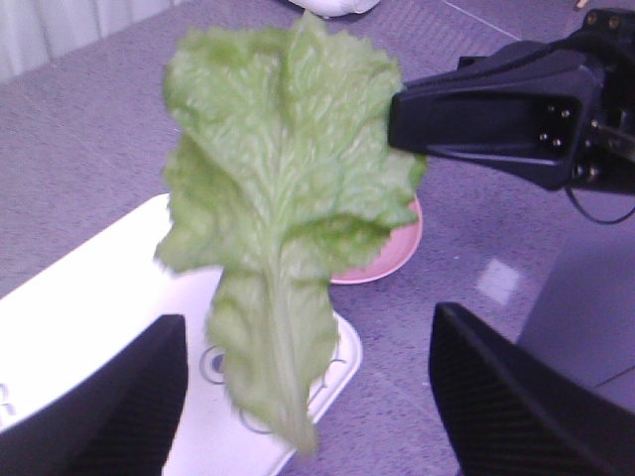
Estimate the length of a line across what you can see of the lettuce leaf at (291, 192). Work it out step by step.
True span ≈ 16.0 cm
Opposite edges: (280, 435), (299, 20)
Apparent span = √((299 - 280)² + (435 - 20)²) = 415 px
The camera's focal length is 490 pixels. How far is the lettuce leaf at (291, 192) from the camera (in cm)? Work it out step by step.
Depth = focal length × true span / apparent span = 490 × 16.0 / 415 = 18.9 cm
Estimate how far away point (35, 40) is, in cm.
61.4
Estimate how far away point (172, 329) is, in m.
0.103
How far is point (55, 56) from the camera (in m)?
0.659
